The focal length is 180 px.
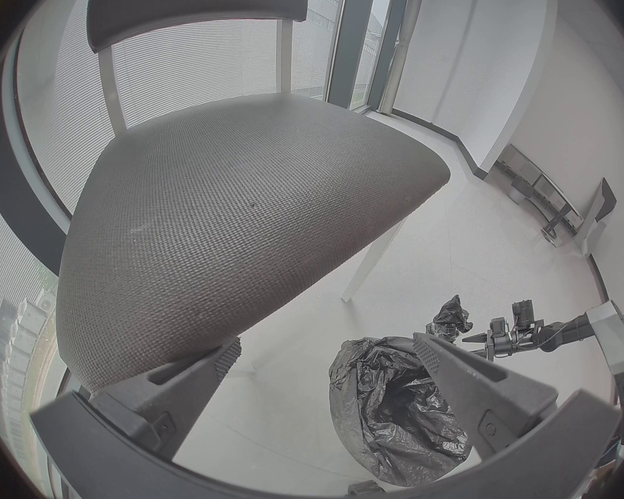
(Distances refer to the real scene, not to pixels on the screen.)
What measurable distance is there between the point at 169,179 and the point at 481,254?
43.53 inches

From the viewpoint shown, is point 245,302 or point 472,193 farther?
point 472,193

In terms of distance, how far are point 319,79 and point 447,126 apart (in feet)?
7.395

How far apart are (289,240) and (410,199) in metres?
0.103

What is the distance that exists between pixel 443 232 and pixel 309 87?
1048 mm

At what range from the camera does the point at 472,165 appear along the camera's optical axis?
138.0 cm

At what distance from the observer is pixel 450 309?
1.245ft

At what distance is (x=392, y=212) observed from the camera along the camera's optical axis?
0.119 m

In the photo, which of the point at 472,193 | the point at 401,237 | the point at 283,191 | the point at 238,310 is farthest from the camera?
the point at 472,193

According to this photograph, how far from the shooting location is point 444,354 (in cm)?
6.2

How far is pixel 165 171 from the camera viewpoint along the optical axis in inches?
4.26

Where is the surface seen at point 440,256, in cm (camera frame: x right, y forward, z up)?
(52.9, 66.3, -3.2)

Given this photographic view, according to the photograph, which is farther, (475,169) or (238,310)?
(475,169)

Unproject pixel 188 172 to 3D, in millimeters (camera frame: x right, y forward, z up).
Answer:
(-86, 108, 53)

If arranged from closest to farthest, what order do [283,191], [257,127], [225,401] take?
1. [283,191]
2. [257,127]
3. [225,401]

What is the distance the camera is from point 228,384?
1.208 ft

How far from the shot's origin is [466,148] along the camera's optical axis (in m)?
1.586

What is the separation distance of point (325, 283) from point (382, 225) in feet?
1.508

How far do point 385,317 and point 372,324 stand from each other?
46 millimetres

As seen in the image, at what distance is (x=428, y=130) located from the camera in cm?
196.2

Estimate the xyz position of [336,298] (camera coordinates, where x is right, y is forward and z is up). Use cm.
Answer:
(7.1, 53.3, -14.4)

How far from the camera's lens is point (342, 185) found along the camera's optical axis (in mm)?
113

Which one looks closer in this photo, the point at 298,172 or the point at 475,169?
the point at 298,172
